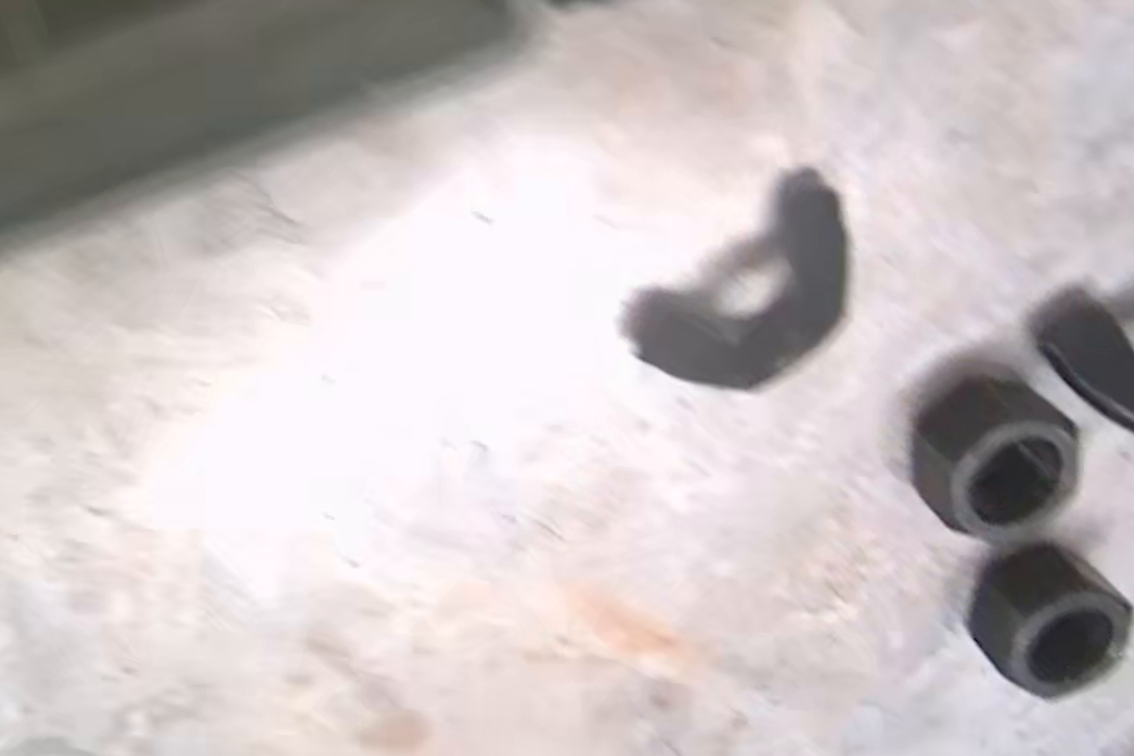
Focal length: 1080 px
> How much distance separates the camera from the hex nut at <997, 443>, in cm? Leave out the unit.
16.8
> Give your best guess for how wide the hex nut at <997, 443> is. Use cm. Leave out the unit.
2.6
